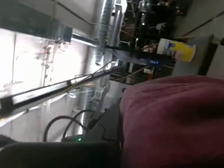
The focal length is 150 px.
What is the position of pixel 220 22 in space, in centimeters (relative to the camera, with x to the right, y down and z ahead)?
(210.3, -120.5, 301.2)

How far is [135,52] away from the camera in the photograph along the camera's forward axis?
87.2 centimetres

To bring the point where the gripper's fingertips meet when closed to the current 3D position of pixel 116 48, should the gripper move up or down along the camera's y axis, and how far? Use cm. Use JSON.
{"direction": "up", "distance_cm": 22.5}

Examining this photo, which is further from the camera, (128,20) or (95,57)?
(128,20)

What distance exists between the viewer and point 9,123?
2.47 meters

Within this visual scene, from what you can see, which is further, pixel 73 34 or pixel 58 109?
pixel 58 109

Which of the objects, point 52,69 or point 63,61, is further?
point 63,61

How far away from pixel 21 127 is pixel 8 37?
63.55 inches

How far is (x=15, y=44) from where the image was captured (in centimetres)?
238.9

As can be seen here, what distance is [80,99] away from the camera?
5005 millimetres

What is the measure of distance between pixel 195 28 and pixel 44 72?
401.5 centimetres

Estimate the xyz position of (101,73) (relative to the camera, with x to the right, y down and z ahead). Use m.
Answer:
(-0.304, -0.327, 4.533)

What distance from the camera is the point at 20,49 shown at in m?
2.51

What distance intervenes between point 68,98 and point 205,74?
3837 millimetres

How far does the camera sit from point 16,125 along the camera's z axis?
2628 millimetres

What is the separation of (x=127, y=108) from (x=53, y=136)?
402.6cm

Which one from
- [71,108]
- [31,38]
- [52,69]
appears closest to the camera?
[31,38]

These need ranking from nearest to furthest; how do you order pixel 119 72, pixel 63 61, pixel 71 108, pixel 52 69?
pixel 52 69
pixel 63 61
pixel 71 108
pixel 119 72

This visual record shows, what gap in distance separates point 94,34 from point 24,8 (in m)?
3.39

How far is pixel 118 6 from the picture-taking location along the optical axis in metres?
5.21

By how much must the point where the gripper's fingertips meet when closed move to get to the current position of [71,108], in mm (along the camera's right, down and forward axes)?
(-1240, 719, 4409)

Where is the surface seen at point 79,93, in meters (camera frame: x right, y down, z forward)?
(-1.047, 0.312, 4.913)

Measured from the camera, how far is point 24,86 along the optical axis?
276.6 cm

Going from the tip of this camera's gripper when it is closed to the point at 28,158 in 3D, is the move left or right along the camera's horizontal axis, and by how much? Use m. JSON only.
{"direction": "left", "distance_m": 0.026}

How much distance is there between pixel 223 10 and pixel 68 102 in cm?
411.9

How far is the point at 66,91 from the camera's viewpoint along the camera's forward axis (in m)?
2.48

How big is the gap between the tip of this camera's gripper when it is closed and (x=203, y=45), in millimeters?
908
